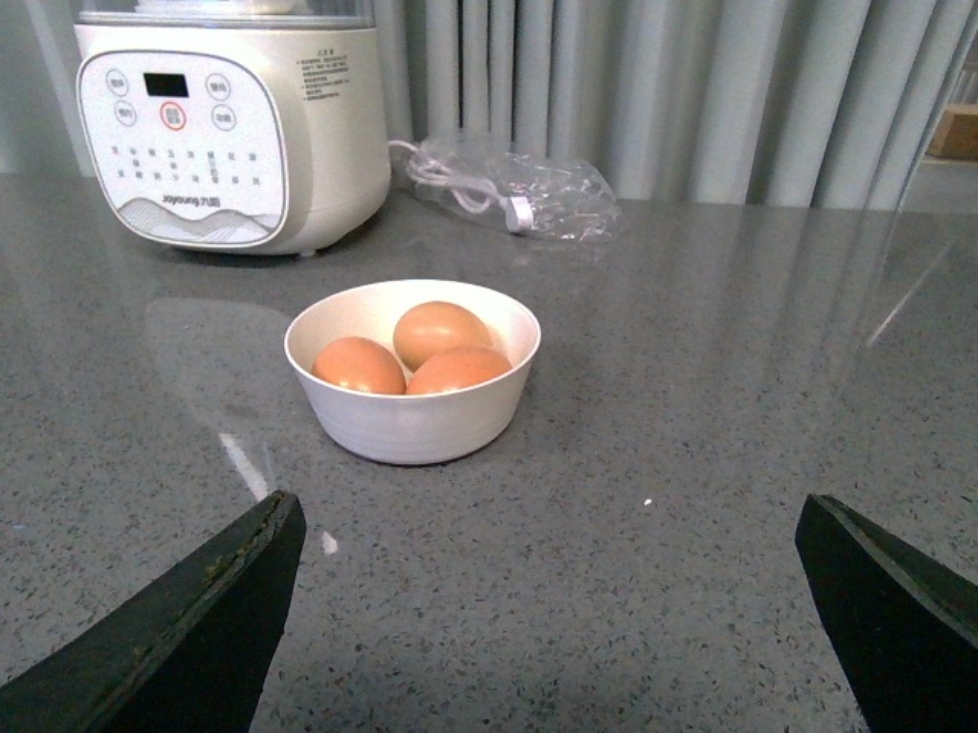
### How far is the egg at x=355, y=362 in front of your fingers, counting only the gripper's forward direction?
15.9cm

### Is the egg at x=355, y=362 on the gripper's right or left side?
Left

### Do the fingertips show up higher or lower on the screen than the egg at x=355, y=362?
Lower

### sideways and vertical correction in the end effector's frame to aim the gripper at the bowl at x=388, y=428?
5.0cm to the left / 7.5cm down

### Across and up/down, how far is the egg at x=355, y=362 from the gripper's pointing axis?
6.8cm to the left / 6.0cm down

